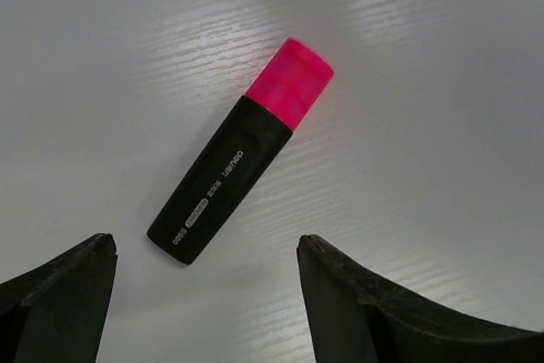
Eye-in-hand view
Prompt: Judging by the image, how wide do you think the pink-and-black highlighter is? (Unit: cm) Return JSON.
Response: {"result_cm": 2.6}

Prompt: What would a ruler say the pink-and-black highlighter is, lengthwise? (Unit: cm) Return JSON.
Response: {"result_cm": 10.4}

